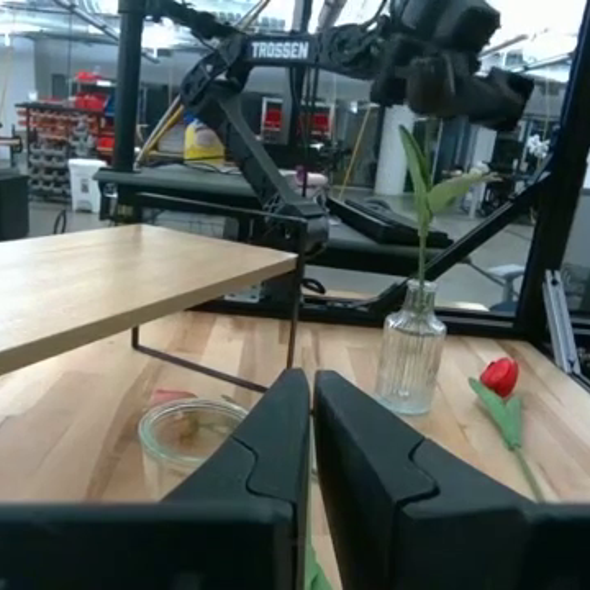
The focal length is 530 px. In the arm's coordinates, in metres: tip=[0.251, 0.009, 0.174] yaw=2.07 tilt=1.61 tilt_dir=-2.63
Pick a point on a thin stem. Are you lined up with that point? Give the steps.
Thin stem: pixel (526, 469)
Going straight down, the gripper lands: below the image
Offset right in the image ≈ 0.234 m
Offset up in the image ≈ 0.296 m
Image right, in the arm's axes = (cos(yaw), sin(yaw)) = (cos(2.07), sin(2.07)) = (-0.479, 0.878)
Image up, in the arm's axes = (-sin(yaw), cos(yaw)) = (-0.878, -0.479)
Move = offset right · image right + offset up · image up = 0.234 · (-0.479, 0.878) + 0.296 · (-0.878, -0.479) = (-0.372, 0.064) m
Goal = tip + move = (0.251, 0.009) + (-0.372, 0.064) = (-0.121, 0.073) m
Distance to move = √((-0.372)² + 0.064²) = 0.377 m
Lined up (within 0.02 m)? 0.377 ≥ 0.02, so no
